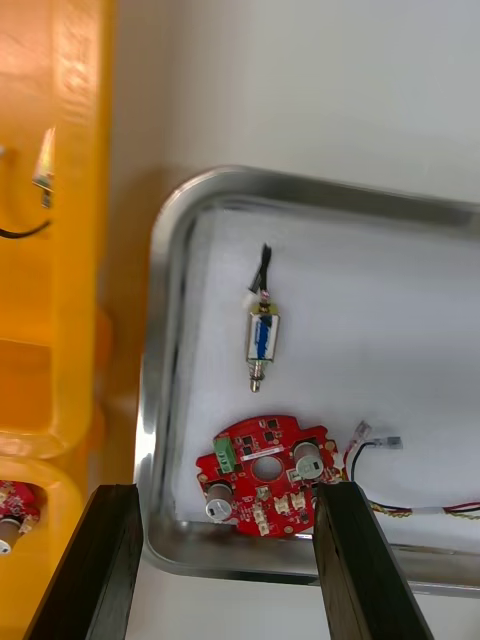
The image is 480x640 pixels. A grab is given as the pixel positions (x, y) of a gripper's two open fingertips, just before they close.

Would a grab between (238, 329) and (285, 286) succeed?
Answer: No

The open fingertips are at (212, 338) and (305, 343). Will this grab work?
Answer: Yes

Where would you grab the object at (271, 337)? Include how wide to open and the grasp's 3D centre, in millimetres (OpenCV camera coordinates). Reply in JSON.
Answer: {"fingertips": [[226, 339], [292, 342]], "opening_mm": 38, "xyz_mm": [16, 17, 222]}

